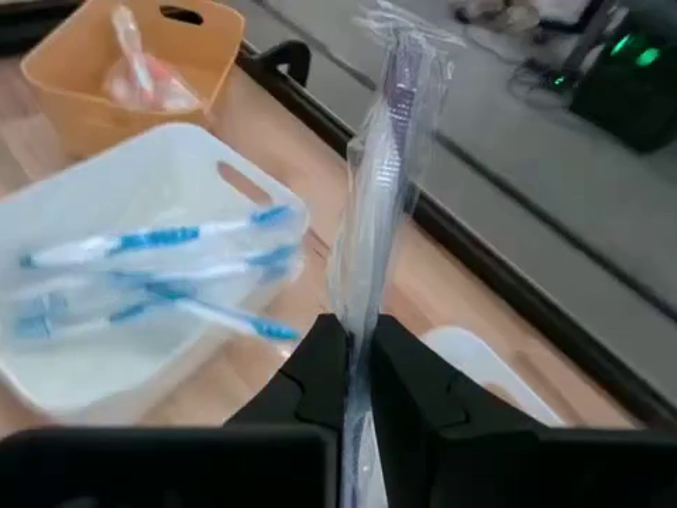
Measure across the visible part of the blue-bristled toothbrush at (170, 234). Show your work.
Real size: about 17.9 cm
Edge pixels: (20, 262), (296, 211)
Apparent size = sqrt((296 - 20)^2 + (262 - 211)^2) = 281 px
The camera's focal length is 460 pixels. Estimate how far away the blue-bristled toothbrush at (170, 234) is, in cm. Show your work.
Depth = focal length * real size / apparent size = 460 * 17.9 / 281 = 29.3 cm
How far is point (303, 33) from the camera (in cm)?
252.4
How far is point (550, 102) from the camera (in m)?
2.521
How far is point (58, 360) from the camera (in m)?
0.292
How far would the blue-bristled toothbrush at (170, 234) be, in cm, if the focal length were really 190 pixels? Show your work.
Depth = focal length * real size / apparent size = 190 * 17.9 / 281 = 12.1 cm
